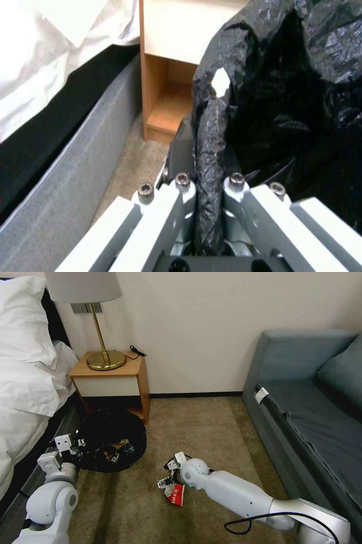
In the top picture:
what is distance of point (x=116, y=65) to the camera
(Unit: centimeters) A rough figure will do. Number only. 63
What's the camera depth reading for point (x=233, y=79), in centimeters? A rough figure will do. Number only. 12
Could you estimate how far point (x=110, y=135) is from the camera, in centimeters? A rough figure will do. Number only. 58
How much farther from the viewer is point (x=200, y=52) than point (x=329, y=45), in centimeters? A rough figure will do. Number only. 39
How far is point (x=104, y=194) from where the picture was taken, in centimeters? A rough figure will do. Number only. 58
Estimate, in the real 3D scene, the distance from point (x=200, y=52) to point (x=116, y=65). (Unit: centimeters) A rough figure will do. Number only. 29
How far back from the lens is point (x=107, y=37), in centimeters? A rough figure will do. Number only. 40
